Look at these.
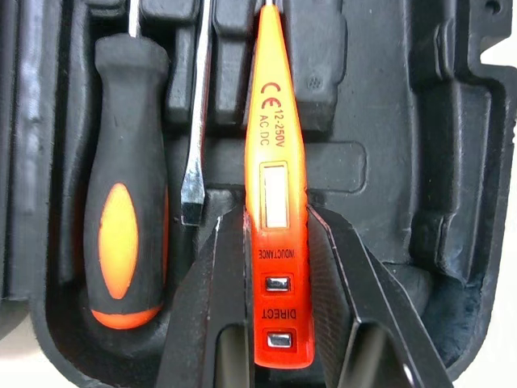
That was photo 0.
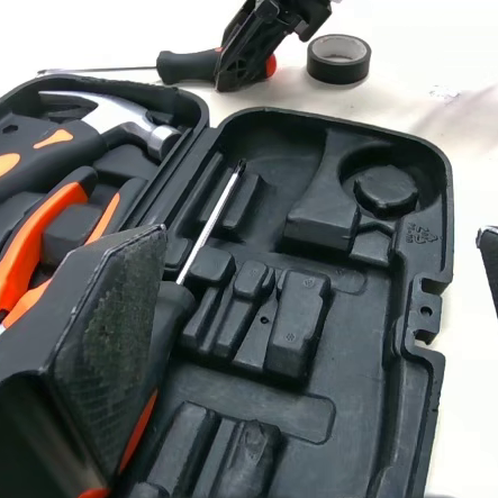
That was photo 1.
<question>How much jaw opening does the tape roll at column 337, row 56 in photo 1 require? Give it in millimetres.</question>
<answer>~52 mm</answer>
